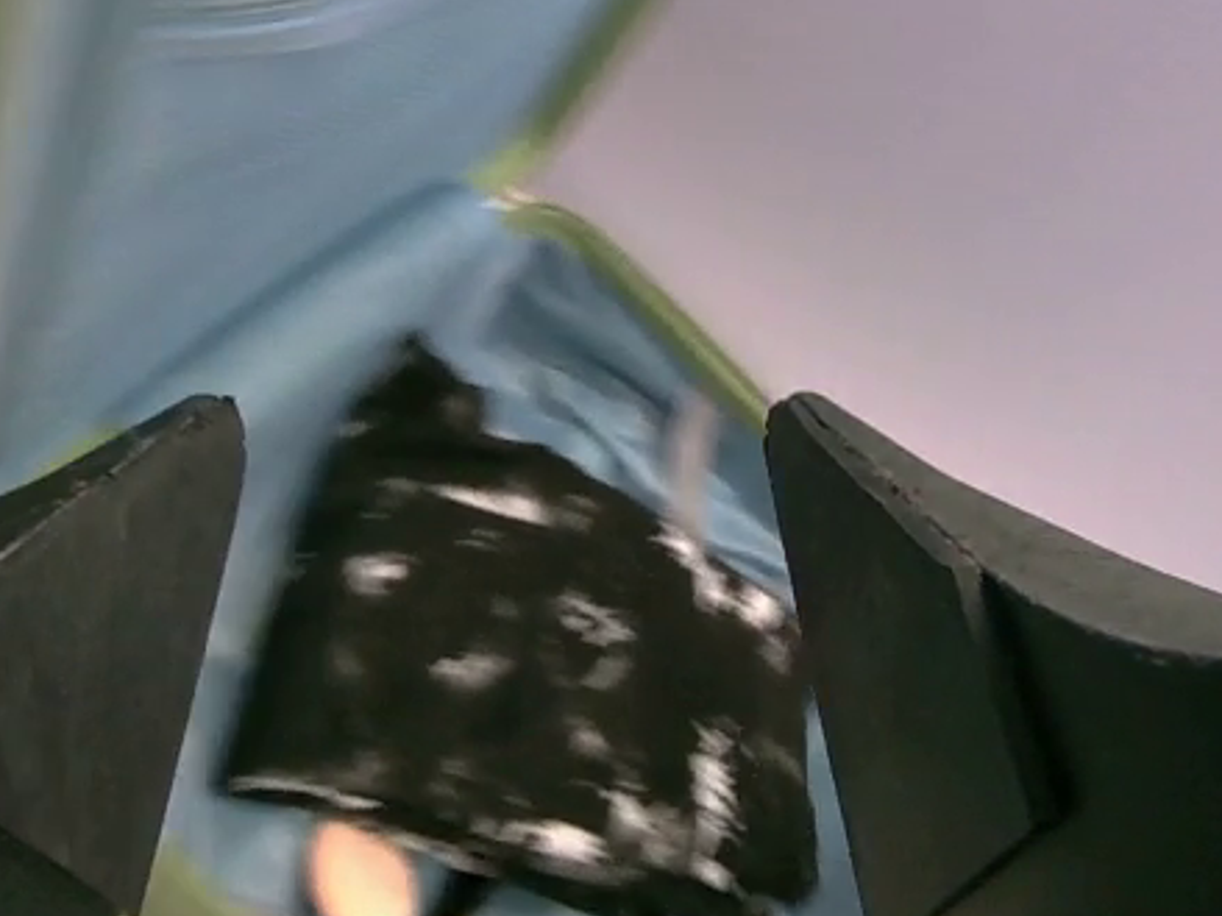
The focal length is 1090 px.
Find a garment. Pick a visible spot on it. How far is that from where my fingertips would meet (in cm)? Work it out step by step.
Where the fingertips would meet: pixel (505, 418), depth: about 14.9 cm
Garment: pixel (541, 691), depth: about 50.7 cm
Ahead = object depth - fingertip depth = 50.7 - 14.9 = 35.8 cm
Right of the fingertips: about 0.3 cm
Down from the fingertips: about 16.6 cm
Distance = sqrt(ahead^2 + right^2 + down^2) = sqrt(35.8^2 + 0.3^2 + 16.6^2) = 39.5 cm
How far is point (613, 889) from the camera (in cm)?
50.3
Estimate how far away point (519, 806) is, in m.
0.47
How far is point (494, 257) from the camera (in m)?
0.63
